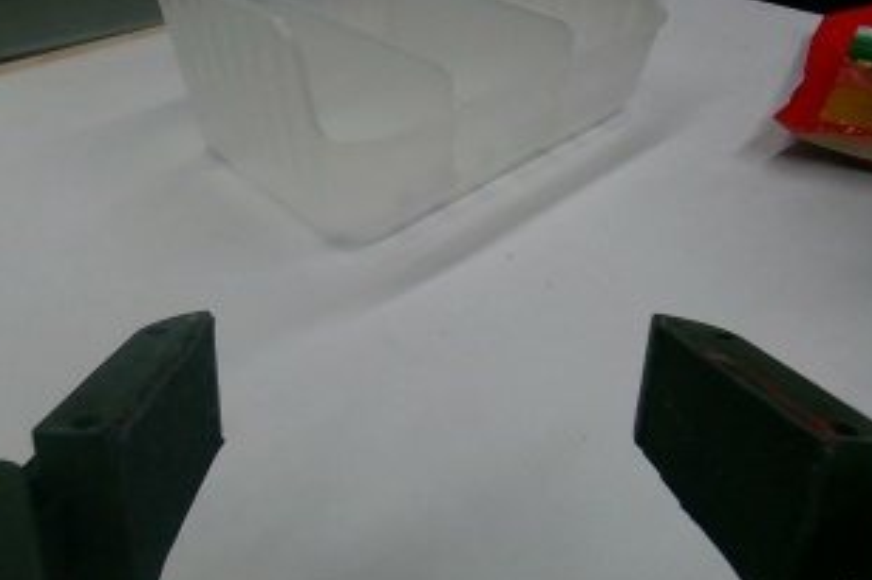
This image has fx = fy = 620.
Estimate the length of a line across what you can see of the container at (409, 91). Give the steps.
Real size ≈ 22.2 cm
Opposite edges: (196, 111), (618, 111)
Apparent size = 618 - 196 = 422 px
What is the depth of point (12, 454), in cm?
19.1
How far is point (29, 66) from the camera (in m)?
0.399
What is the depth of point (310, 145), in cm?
22.6
